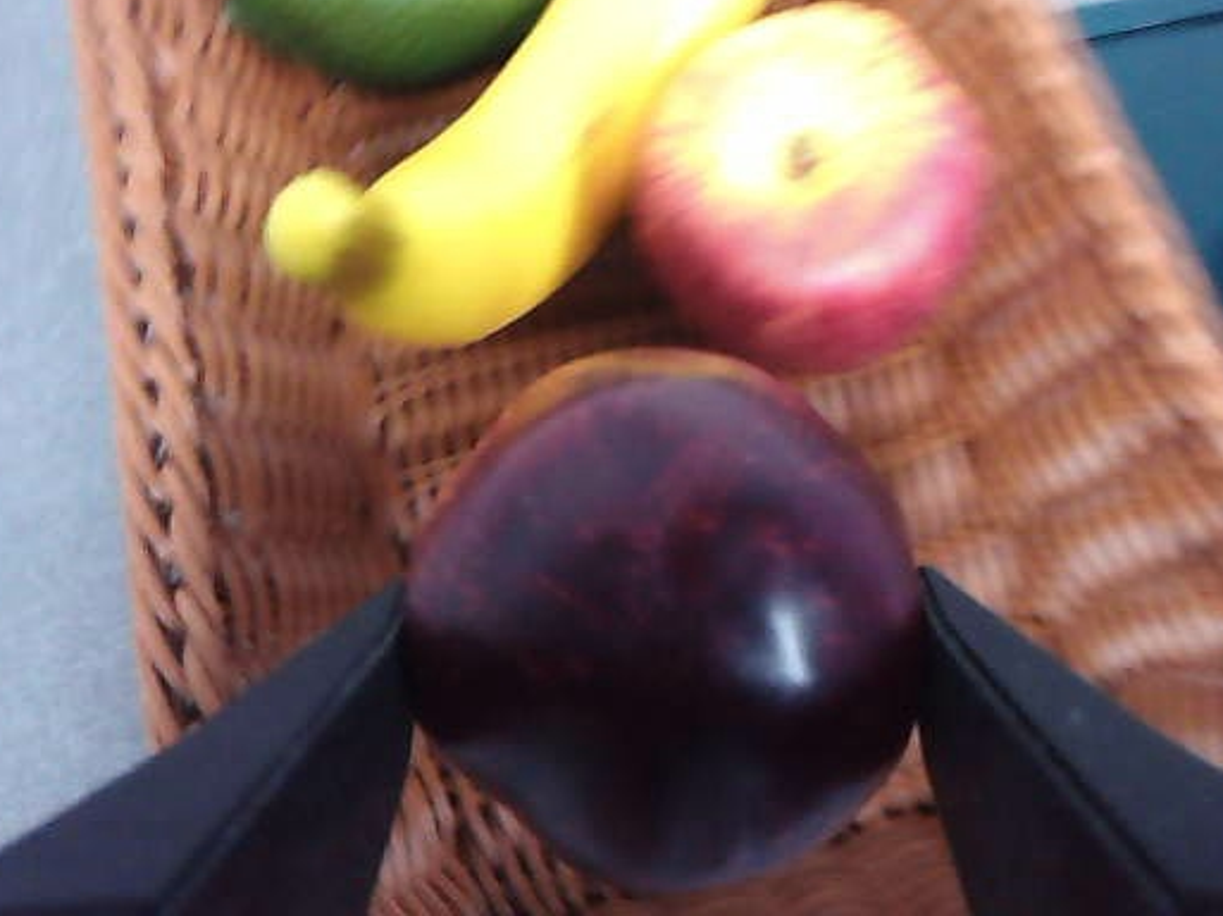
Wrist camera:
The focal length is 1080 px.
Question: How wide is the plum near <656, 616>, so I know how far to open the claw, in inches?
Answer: 2.0 in

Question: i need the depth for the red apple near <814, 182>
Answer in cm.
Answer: 19.5 cm

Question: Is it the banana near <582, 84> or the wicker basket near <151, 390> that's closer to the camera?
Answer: the wicker basket

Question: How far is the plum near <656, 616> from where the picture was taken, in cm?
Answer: 9.4 cm

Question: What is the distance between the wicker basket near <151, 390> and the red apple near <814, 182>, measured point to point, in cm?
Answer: 12.3 cm

